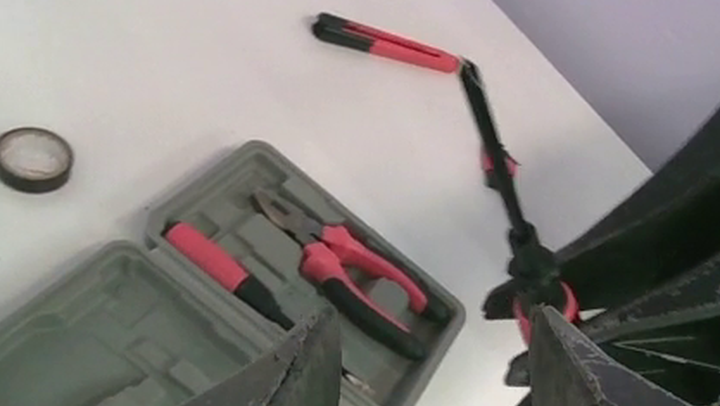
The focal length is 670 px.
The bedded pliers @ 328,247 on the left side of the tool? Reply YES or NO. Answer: YES
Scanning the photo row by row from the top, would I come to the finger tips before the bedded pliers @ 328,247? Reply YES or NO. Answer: NO.
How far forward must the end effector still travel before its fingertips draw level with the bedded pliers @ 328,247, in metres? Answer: About 0.21 metres along the axis.
